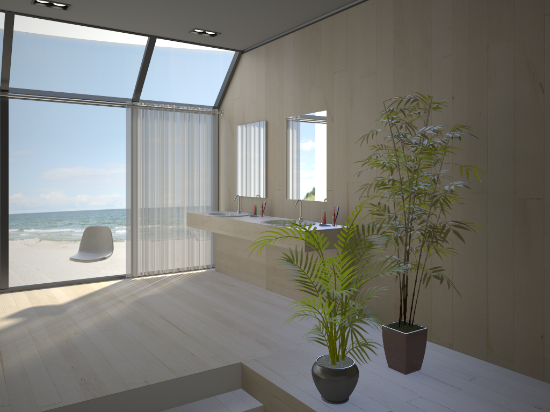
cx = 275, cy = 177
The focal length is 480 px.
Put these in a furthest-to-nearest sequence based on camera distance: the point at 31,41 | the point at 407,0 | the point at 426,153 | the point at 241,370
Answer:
the point at 31,41, the point at 407,0, the point at 241,370, the point at 426,153

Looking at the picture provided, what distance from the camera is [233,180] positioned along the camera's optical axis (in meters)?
5.99

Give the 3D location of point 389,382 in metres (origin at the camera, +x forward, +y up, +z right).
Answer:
(2.81, -1.22, 0.68)

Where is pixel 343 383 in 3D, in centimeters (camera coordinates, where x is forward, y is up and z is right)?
(248, -107, 36)

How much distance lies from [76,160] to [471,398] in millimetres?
14359

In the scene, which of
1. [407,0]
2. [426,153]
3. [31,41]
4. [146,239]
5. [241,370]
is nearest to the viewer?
[426,153]

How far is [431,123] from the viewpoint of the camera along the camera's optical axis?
11.5 feet

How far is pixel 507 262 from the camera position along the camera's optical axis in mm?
3020

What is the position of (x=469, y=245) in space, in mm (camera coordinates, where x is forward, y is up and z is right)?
(3244, -464, 1325)

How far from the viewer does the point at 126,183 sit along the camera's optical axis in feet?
18.3

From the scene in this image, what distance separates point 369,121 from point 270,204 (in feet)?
5.58

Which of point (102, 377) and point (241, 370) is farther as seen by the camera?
point (241, 370)

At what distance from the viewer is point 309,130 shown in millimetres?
4722

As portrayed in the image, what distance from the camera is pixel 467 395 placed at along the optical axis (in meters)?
2.65

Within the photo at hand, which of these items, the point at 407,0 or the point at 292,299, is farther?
the point at 292,299

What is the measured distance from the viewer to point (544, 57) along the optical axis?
2.83 meters

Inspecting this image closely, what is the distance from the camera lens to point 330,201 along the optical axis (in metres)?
4.45

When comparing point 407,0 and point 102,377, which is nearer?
point 102,377

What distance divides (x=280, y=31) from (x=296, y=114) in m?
0.93

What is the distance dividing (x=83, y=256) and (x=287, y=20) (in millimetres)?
3190

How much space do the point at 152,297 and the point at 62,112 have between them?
1168cm

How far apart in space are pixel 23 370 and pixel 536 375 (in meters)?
3.16

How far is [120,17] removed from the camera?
4599 mm
